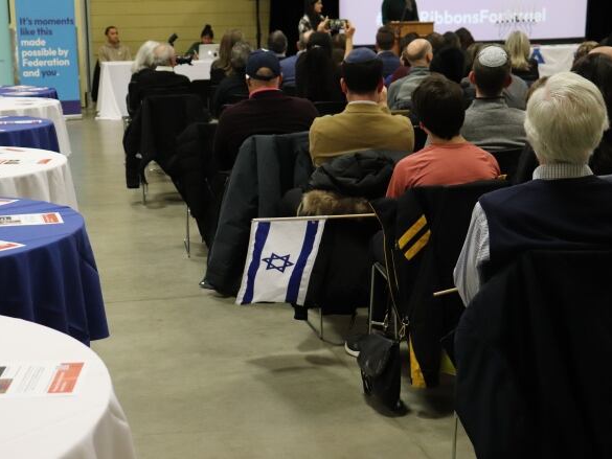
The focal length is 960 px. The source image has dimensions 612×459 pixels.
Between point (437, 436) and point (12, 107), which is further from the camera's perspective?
point (12, 107)

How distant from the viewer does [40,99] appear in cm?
742

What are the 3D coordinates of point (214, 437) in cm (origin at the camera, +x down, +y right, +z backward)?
(68, -30, -313)

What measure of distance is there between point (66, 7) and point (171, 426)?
10.8 m

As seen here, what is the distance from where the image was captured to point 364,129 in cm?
394

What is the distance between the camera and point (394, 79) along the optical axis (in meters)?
7.15

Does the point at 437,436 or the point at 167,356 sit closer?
the point at 437,436

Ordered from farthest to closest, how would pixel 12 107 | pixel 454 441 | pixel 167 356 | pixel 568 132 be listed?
pixel 12 107
pixel 167 356
pixel 454 441
pixel 568 132

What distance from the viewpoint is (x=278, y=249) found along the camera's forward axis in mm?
3561

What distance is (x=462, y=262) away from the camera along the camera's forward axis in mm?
2320

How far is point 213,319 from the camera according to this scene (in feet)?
14.5

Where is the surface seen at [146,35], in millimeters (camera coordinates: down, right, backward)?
(-3091, -2525, -15131)

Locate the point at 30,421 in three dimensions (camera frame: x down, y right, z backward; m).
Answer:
(0.29, -0.41, -1.41)

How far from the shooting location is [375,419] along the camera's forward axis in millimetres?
3276

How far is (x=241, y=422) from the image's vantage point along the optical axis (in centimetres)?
326

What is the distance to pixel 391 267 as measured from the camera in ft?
10.9

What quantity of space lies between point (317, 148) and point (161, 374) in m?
1.12

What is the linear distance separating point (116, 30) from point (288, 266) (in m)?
11.3

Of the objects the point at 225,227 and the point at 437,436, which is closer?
the point at 437,436

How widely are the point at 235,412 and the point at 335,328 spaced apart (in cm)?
100

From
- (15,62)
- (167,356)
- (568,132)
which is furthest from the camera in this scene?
(15,62)

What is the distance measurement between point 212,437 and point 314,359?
828mm

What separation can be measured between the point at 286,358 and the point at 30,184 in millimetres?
1226
